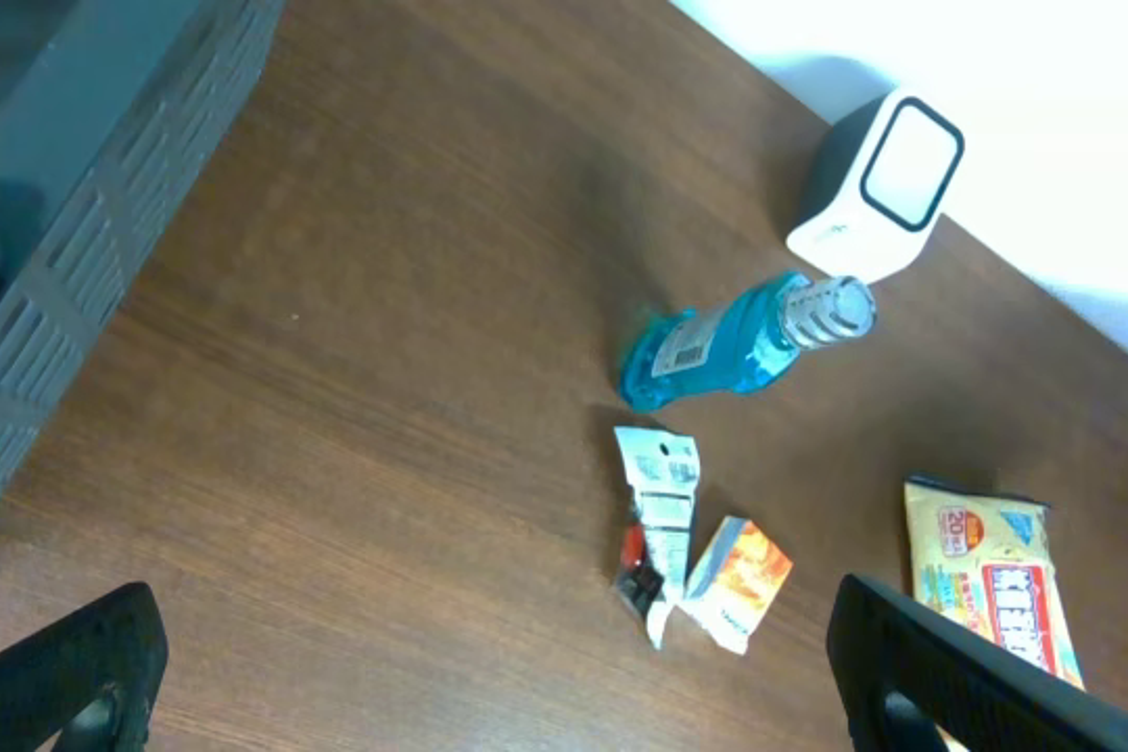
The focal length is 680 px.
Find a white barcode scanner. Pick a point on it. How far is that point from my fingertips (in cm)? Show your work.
Where the fingertips would meet: at (494, 616), depth ≈ 9.5 cm
White barcode scanner: at (890, 149), depth ≈ 49.7 cm
Forward = object depth - fingertip depth = 49.7 - 9.5 = 40.2 cm
Right of the fingertips ≈ 28.9 cm
Down from the fingertips ≈ -20.2 cm
Straight-line distance = sqrt(forward^2 + right^2 + down^2) = sqrt(40.2^2 + 28.9^2 + (-20.2)^2) = 53.5 cm
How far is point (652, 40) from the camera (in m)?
0.53
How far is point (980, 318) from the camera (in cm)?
63.0
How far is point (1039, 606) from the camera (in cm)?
50.4
